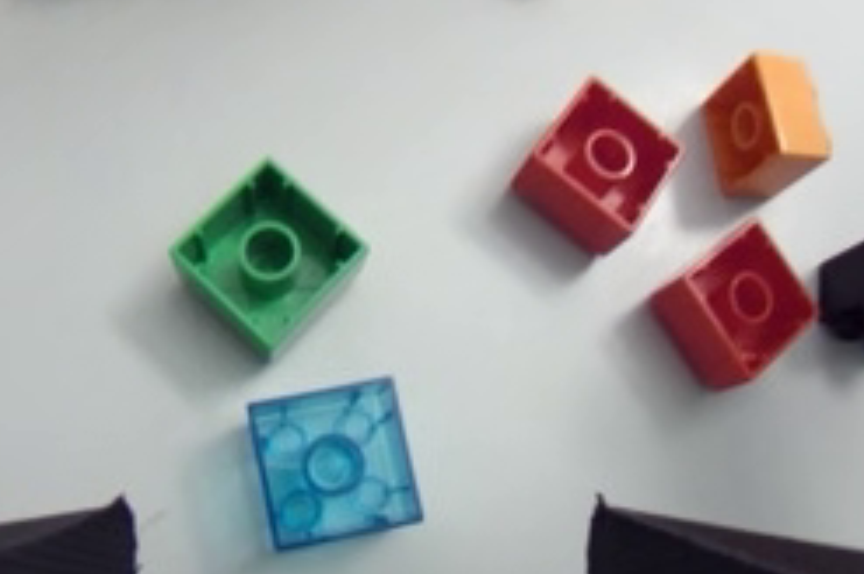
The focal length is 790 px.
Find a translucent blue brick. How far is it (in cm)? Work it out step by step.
Pixel: (341, 495)
Edge pixels: (259, 479), (406, 448)
Apparent span = √((406 - 259)² + (479 - 448)²) = 150 px
Actual span ≈ 3.2 cm
Distance from the camera = focal length · actual span / apparent span = 790 · 3.2 / 150 = 16.9 cm
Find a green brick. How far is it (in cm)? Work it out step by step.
Pixel: (271, 253)
Edge pixels: (218, 206), (319, 307)
Apparent span = √((319 - 218)² + (307 - 206)²) = 143 px
Actual span ≈ 3.3 cm
Distance from the camera = focal length · actual span / apparent span = 790 · 3.3 / 143 = 18.2 cm
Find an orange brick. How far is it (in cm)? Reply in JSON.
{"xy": [760, 113], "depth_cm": 19.2}
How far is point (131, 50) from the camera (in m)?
0.204
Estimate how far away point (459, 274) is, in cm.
19.8
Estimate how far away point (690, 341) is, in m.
0.192
